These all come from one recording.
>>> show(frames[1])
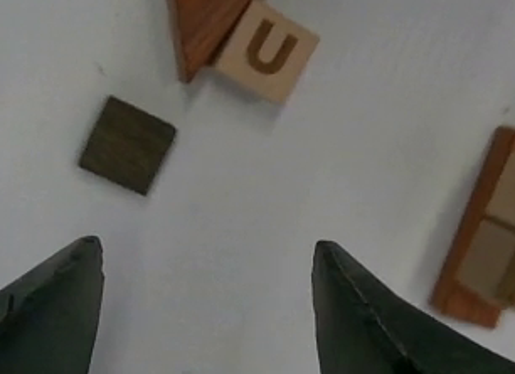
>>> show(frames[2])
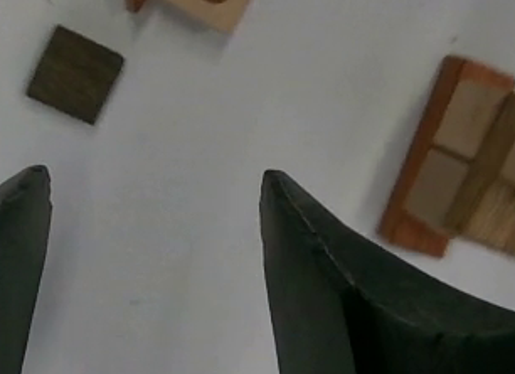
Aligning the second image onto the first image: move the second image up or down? down
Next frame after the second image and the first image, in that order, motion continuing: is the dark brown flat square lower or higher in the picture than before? lower
